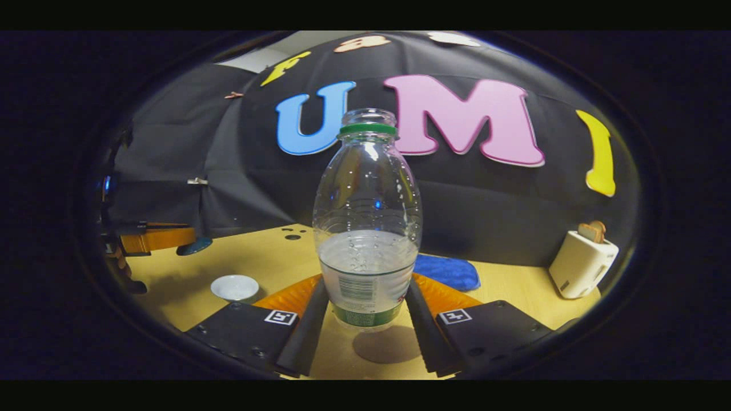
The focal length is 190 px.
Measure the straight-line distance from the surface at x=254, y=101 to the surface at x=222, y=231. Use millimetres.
approx. 745 mm
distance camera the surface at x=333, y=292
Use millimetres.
approx. 115 mm
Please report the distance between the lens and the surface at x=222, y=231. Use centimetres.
approx. 71.7 cm
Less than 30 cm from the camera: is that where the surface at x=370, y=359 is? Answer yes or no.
yes
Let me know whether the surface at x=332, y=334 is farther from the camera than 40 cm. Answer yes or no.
no
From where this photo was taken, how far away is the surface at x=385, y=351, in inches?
approx. 7.3 in
